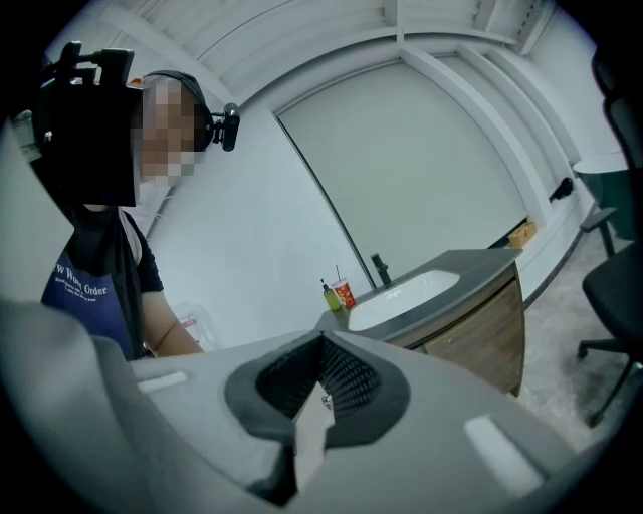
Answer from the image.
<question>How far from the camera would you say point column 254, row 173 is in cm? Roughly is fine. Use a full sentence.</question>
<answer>The distance between the lens and point column 254, row 173 is 102 cm.</answer>
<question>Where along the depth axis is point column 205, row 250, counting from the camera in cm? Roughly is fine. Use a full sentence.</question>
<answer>Point column 205, row 250 lies at roughly 119 cm from the camera.</answer>
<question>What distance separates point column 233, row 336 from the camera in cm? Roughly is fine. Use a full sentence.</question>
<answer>Seen from the camera, point column 233, row 336 lies at a depth of 115 cm.</answer>
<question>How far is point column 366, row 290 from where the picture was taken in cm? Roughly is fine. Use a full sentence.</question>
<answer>The range from the camera to point column 366, row 290 is 85 cm.</answer>
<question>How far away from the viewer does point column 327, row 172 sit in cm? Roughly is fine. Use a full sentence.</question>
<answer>The camera's distance to point column 327, row 172 comes out to 104 cm.</answer>
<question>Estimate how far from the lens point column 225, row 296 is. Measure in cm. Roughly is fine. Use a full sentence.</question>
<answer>The range from the camera to point column 225, row 296 is 115 cm.</answer>
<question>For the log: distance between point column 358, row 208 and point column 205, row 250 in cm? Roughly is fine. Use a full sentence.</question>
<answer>A string stretched from point column 358, row 208 to point column 205, row 250 would measure 136 cm.</answer>
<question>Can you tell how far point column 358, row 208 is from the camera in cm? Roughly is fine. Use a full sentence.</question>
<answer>The distance between the lens and point column 358, row 208 is 100 cm.</answer>
